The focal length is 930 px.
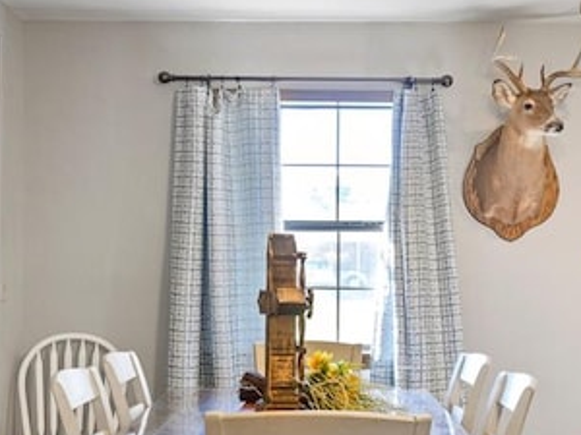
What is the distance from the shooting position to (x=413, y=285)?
14.0 ft

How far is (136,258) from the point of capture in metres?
4.52

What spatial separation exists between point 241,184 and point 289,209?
290 mm

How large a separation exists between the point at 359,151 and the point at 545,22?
42.3 inches

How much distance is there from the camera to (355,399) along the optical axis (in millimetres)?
2604

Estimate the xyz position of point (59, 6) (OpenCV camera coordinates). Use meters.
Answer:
(-1.06, -0.96, 4.36)

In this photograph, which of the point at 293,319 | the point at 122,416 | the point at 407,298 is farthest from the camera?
the point at 407,298

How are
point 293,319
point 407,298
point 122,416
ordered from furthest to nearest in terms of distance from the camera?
point 407,298, point 122,416, point 293,319

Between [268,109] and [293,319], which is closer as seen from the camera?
[293,319]

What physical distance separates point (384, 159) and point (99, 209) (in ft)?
4.60

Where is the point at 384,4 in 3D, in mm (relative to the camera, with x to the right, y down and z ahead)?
(423, -951, 4222)

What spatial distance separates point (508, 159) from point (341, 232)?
0.87m

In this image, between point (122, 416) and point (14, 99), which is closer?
point (122, 416)

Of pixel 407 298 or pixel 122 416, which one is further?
pixel 407 298

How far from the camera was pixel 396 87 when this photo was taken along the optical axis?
4.45m

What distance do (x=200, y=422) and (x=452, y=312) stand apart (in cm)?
176

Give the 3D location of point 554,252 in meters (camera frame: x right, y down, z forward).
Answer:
(1.27, 0.17, 4.42)

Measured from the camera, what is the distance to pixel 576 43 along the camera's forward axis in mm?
4475

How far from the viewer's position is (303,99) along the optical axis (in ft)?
14.8

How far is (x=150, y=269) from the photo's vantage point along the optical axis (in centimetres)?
452

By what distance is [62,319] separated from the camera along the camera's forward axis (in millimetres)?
4515

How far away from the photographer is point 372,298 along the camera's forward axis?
4.53 metres

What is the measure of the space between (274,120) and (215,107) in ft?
0.92
